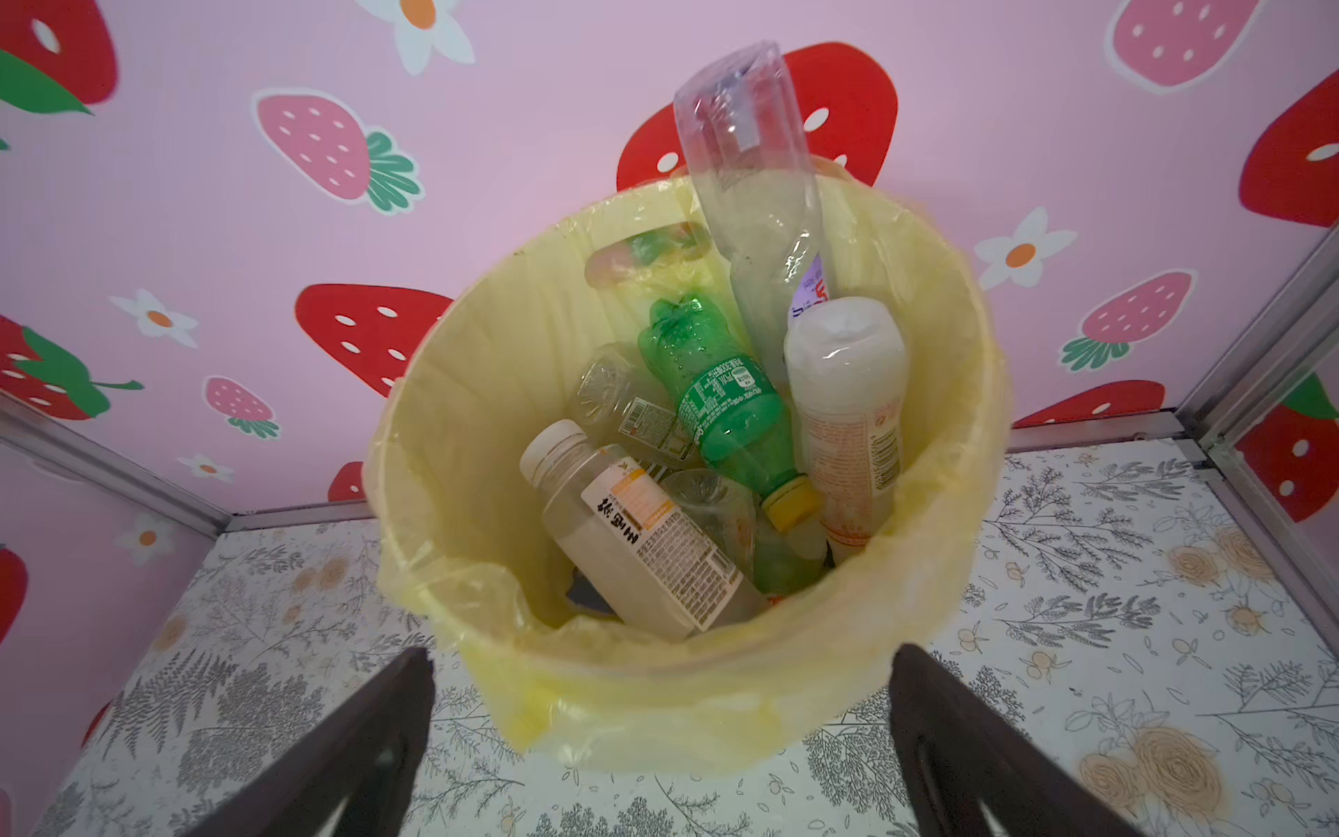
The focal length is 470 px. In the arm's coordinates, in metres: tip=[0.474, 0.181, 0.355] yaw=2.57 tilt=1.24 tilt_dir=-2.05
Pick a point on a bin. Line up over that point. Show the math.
Bin: pixel (602, 695)
Where the gripper would land: (718, 751)
Error right in the picture ≈ -0.026 m
Error up in the picture ≈ 0.008 m
Picture right, in the arm's axes = (cos(yaw), sin(yaw)) = (cos(2.57), sin(2.57)) = (-0.841, 0.541)
Picture up, in the arm's axes = (-sin(yaw), cos(yaw)) = (-0.541, -0.841)
Move = error right × picture right + error up × picture up = -0.026 × (-0.841, 0.541) + 0.008 × (-0.541, -0.841) = (0.018, -0.021) m
New position = tip + move = (0.474, 0.181) + (0.018, -0.021) = (0.492, 0.160) m
Distance to move = √(0.018² + (-0.021)²) = 0.028 m
Lined up to begin with (within 0.02 m)? 0.028 ≥ 0.02, so no
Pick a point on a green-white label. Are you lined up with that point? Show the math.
Green-white label: pixel (732, 381)
Where the gripper would land: (718, 751)
Error right in the picture ≈ 0.020 m
Error up in the picture ≈ 0.177 m
Picture right, in the arm's axes = (cos(yaw), sin(yaw)) = (cos(2.57), sin(2.57)) = (-0.841, 0.541)
Picture up, in the arm's axes = (-sin(yaw), cos(yaw)) = (-0.541, -0.841)
Move = error right × picture right + error up × picture up = 0.020 × (-0.841, 0.541) + 0.177 × (-0.541, -0.841) = (-0.113, -0.138) m
New position = tip + move = (0.474, 0.181) + (-0.113, -0.138) = (0.361, 0.043) m
Distance to move = √((-0.113)² + (-0.138)²) = 0.178 m
Lined up (within 0.02 m)? 0.178 ≥ 0.02, so no
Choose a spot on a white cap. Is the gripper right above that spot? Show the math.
White cap: pixel (560, 431)
Where the gripper would land: (718, 751)
Error right in the picture ≈ -0.082 m
Error up in the picture ≈ 0.154 m
Picture right, in the arm's axes = (cos(yaw), sin(yaw)) = (cos(2.57), sin(2.57)) = (-0.841, 0.541)
Picture up, in the arm's axes = (-sin(yaw), cos(yaw)) = (-0.541, -0.841)
Move = error right × picture right + error up × picture up = -0.082 × (-0.841, 0.541) + 0.154 × (-0.541, -0.841) = (-0.014, -0.174) m
New position = tip + move = (0.474, 0.181) + (-0.014, -0.174) = (0.460, 0.007) m
Distance to move = √((-0.014)² + (-0.174)²) = 0.175 m
Lined up (within 0.02 m)? 0.175 ≥ 0.02, so no
